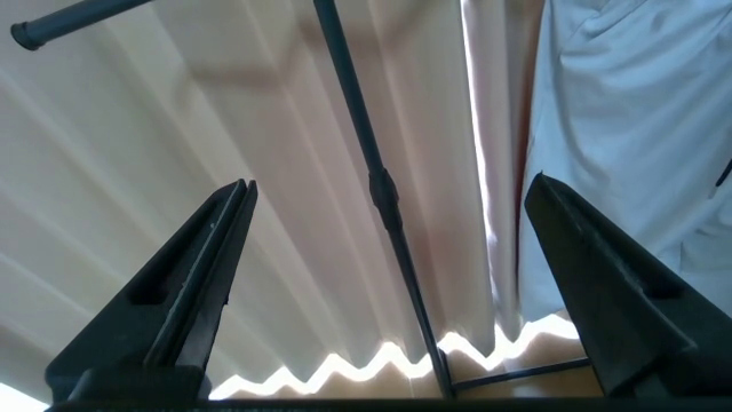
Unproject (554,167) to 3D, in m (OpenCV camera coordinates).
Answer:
(0.332, -0.063, 0.649)

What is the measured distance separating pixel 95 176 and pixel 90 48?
233 millimetres

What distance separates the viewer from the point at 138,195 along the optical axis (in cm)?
71.8

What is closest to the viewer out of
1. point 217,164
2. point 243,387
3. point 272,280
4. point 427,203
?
point 217,164

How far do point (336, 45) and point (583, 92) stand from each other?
0.36 m

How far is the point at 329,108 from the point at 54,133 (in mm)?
459

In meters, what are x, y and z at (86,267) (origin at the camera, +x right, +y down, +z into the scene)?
(-0.627, 0.144, 0.875)

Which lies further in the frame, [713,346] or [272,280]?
[272,280]

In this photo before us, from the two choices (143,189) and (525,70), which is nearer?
(525,70)

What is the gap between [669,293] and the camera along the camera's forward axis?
0.11 metres

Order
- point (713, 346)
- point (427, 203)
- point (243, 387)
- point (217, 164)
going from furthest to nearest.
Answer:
point (243, 387), point (427, 203), point (217, 164), point (713, 346)

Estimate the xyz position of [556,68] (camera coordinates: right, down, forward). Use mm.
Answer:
(280, -195, 541)

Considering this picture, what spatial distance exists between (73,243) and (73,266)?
89 millimetres

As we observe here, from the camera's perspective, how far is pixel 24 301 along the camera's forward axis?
0.97 m

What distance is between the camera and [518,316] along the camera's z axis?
99.2cm

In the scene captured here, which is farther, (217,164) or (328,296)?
(328,296)

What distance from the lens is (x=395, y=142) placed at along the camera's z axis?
715 mm

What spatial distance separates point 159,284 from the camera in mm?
113

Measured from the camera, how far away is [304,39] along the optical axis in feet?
1.73

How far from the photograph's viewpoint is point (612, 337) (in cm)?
11.3

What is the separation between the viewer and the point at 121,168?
2.221ft

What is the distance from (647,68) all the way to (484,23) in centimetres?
20.8

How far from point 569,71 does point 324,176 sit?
45.7cm
